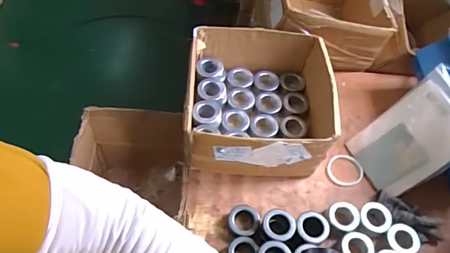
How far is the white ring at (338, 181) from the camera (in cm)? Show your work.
Edges: (325, 171), (363, 171)
True span ≈ 9.4 cm
Apparent span = 363 - 325 = 38 px
Focal length ≈ 390 px
Depth = focal length · true span / apparent span = 390 · 9.4 / 38 = 96.5 cm
